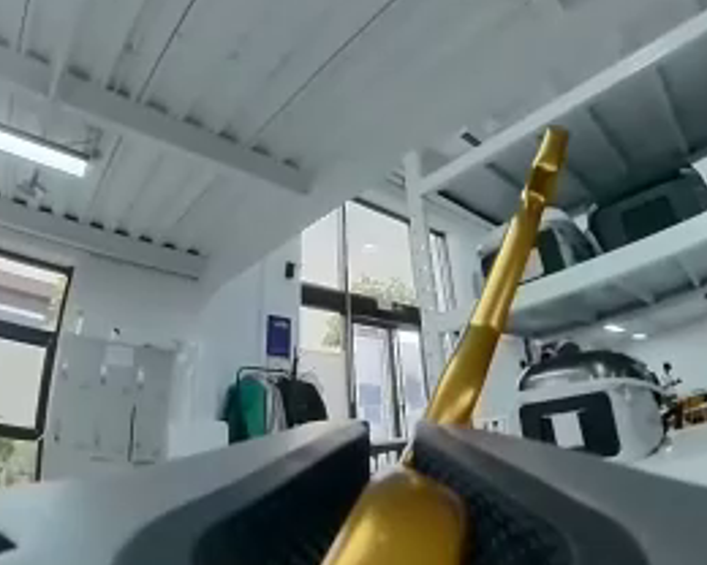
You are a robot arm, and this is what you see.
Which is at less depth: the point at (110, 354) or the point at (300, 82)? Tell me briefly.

Going with the point at (300, 82).

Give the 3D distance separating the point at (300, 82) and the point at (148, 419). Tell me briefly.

~2.53 metres

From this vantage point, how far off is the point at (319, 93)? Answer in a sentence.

The depth is 2.00 metres.

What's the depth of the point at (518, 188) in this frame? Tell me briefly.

Looks like 1.20 metres.

